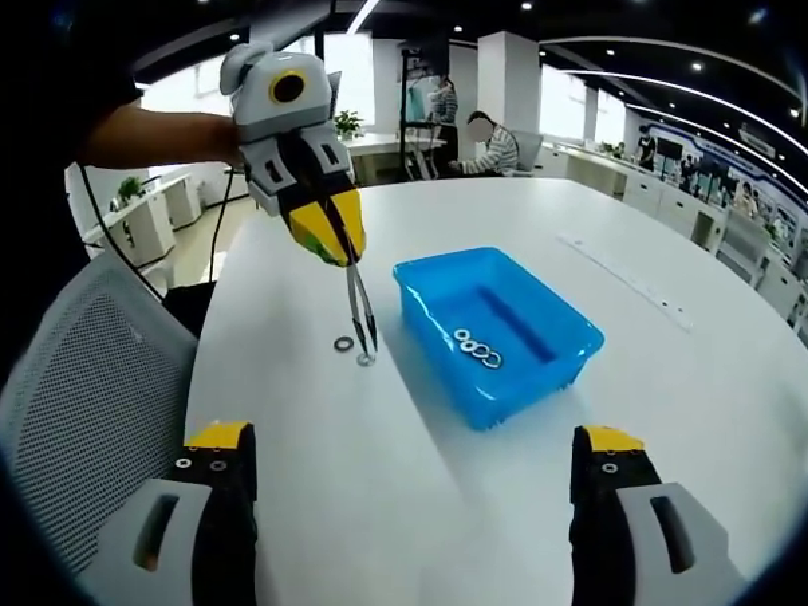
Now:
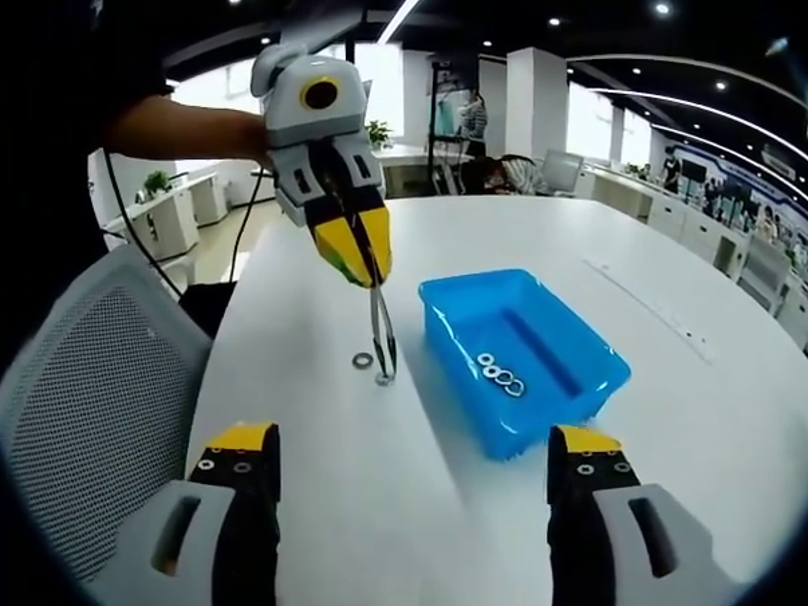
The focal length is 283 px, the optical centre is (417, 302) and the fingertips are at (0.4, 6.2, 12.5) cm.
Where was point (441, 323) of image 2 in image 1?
[416, 302]
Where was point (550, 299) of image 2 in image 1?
[522, 275]
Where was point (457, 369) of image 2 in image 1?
[435, 345]
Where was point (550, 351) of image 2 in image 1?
[524, 324]
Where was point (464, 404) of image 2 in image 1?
[443, 378]
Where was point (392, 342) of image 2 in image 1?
[372, 321]
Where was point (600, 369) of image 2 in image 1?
[575, 338]
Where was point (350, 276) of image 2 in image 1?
[326, 257]
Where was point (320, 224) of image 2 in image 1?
[294, 210]
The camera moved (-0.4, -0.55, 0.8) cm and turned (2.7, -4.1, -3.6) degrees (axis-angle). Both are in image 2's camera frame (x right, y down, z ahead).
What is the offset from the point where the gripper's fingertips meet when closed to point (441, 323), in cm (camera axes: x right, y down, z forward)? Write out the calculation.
In image 1: (416, 302)
Lens distortion: small
Without the rotation = (416, 302) rotated by (-2.7, 4.1, 3.6) degrees = (436, 316)
Shift in y = 316 - 323 = -7 px, too small to triangulate
Depth by eye ≈ 22.4 cm
Right of the camera = (x - centre x) × depth / focal length = (441 - 417) × 22.4 / 283 = 1.9 cm
Down from the camera = (y - centre y) × depth / focal length = (323 - 302) × 22.4 / 283 = 1.7 cm
Offset = (right, down, depth) - fingertips = (1.9, 1.7, 22.4) - (0.4, 6.2, 12.5) = (1.5, -4.5, 9.9) cm
If I closed now, would that point be between the fingertips? no
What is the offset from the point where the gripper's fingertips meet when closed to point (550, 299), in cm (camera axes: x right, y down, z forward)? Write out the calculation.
In image 1: (522, 275)
Lens distortion: small
Without the rotation = (522, 275) rotated by (-2.7, 4.1, 3.6) degrees = (546, 295)
Shift in x = 546 - 550 = -4 px, too small to triangulate
Depth by eye ≈ 25.1 cm
Right of the camera ≈ 12.7 cm
Down from the camera ≈ -0.2 cm
Offset = (right, down, depth) - fingertips = (12.7, -0.2, 25.1) - (0.4, 6.2, 12.5) = (12.3, -6.4, 12.6) cm
If I closed now, would that point be between the fingertips? no
